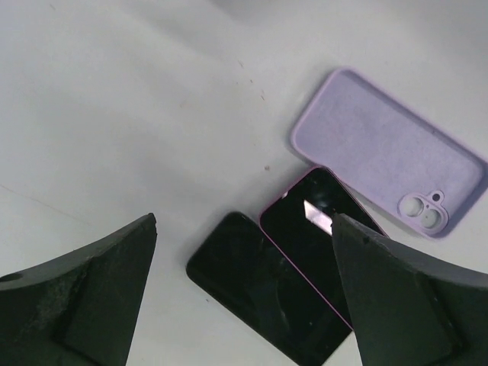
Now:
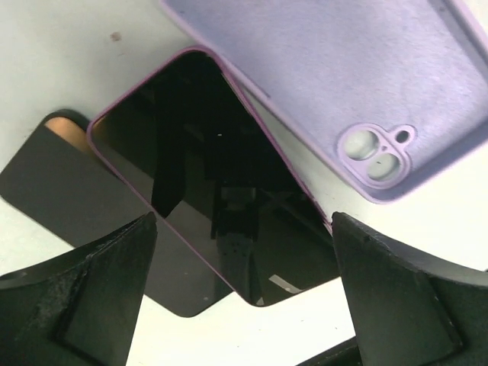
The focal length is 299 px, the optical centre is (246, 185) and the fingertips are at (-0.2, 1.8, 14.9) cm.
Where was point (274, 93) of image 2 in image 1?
[357, 184]
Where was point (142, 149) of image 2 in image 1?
[288, 226]
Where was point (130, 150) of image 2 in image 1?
[281, 228]
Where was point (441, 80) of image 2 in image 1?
[446, 163]
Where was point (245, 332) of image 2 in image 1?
out of view
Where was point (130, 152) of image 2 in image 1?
[281, 229]
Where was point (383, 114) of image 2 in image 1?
[421, 186]
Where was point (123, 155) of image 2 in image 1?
[276, 232]
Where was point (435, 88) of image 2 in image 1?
[445, 168]
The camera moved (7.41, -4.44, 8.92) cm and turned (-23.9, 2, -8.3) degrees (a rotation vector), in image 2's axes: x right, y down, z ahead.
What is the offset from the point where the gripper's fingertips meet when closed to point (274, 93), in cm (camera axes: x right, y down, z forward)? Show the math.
Same point in image 1: (357, 184)
Lens distortion: small
Corrected for the turn = (357, 184) rotated by (23.9, -2, 8.3) degrees = (362, 70)
Parallax in x = 362 − 274 = 88 px
Pixels from centre = 362 − 246 = 116 px
Depth = (focal length × move right − pixels from centre × move ahead) / parallax = (299 × 7.41 − 116 × 8.92) / 88 = (2215.59 − 1034.72) / 88 = 1180.87 / 88 = 13.4 cm
Right of the camera = (x − centre x) × depth / focal length = (274 − 246) × 13.4 / 299 = 1.3 cm
Down from the camera = (y − centre y) × depth / focal length = (93 − 185) × 13.4 / 299 = -4.1 cm
Offset = (right, down, depth) − fingertips = (1.3, -4.1, 13.4) − (-0.2, 1.8, 14.9) = (1.5, -5.9, -1.5) cm
Between the fingers? no
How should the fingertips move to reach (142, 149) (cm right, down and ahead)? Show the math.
Same point in image 1: (288, 226)
Lens distortion: small
Corrected for the turn = (288, 226) rotated by (23.9, -2, 8.3) degrees = (281, 104)
Parallax in x = 281 − 142 = 139 px
Pixels from centre = 281 − 246 = 35 px
Depth = (focal length × move right − pixels from centre × move ahead) / parallax = (299 × 7.41 − 35 × 8.92) / 139 = (2215.59 − 312.2) / 139 = 1903.39 / 139 = 13.7 cm
Right of the camera = (x − centre x) × depth / focal length = (142 − 246) × 13.7 / 299 = -4.8 cm
Down from the camera = (y − centre y) × depth / focal length = (149 − 185) × 13.7 / 299 = -1.6 cm
Offset = (right, down, depth) − fingertips = (-4.8, -1.6, 13.7) − (-0.2, 1.8, 14.9) = (-4.6, -3.4, -1.2) cm
Between the fingers? no
